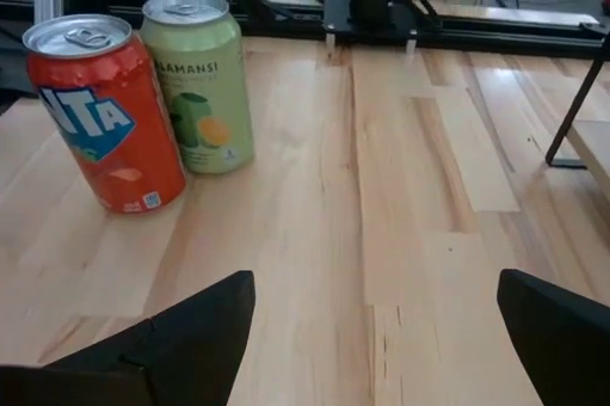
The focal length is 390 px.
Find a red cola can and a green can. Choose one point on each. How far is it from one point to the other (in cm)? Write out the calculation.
Red cola can: at (88, 63), depth ≈ 20.8 cm
Green can: at (189, 31), depth ≈ 24.0 cm
Offset across the image ≈ 5.3 cm
Depth offset = 24.0 - 20.8 = 3.2 cm
Straight-line distance = √(offset across the image² + depth offset²) = √(5.3² + 3.2²) = 6.2 cm
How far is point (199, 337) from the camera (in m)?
0.07
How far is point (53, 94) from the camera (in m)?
0.21
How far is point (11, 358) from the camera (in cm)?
21.3
